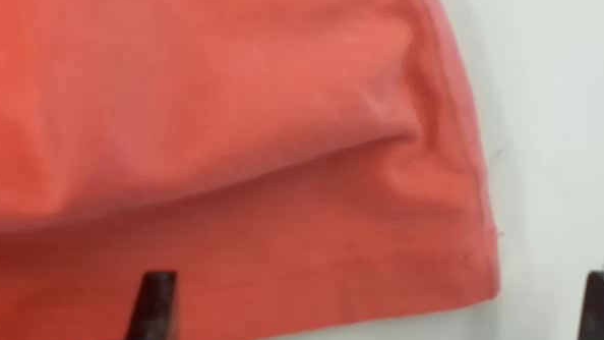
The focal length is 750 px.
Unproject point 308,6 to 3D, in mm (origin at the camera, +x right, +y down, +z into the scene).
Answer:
(1, -36, 165)

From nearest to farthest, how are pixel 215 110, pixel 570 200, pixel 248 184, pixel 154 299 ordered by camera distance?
pixel 154 299 < pixel 215 110 < pixel 248 184 < pixel 570 200

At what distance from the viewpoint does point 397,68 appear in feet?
0.58

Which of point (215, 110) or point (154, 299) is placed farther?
point (215, 110)

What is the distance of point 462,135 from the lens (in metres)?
0.18

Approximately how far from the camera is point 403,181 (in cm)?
18.8

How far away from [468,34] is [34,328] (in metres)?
0.13

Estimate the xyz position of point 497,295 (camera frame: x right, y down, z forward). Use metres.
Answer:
(0.053, 0.035, 0.209)

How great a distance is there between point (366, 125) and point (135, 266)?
67 millimetres

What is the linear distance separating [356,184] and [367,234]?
1.5 cm

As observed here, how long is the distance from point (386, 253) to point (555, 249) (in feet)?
0.16

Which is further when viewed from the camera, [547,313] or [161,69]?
[547,313]

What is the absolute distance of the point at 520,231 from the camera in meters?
0.20

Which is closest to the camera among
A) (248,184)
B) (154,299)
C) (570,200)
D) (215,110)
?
(154,299)

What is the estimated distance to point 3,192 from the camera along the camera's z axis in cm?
14.0

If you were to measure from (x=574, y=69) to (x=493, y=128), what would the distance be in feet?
0.08

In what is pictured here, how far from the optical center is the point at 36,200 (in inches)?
5.53

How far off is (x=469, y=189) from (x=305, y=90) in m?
0.05

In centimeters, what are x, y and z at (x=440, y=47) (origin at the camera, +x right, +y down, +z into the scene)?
(3.2, -2.8, 17.7)

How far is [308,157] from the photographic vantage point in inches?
6.73

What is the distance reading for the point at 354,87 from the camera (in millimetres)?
170

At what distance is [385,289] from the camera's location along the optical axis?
0.20 m

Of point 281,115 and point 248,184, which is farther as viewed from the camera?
point 248,184
